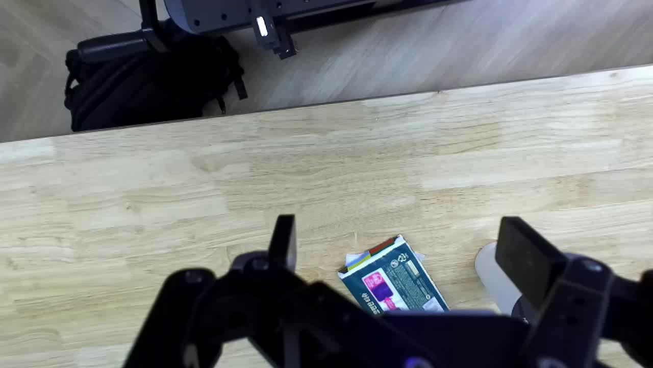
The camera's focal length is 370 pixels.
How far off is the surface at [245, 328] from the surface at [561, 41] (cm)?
approximately 153.1 cm

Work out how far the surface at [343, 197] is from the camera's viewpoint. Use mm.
approximately 543 mm

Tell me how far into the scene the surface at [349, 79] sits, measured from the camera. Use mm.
approximately 1304 mm

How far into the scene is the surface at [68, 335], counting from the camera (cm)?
approximately 60.7 cm

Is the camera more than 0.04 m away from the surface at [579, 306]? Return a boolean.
true

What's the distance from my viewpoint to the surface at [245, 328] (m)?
approximately 0.116 m

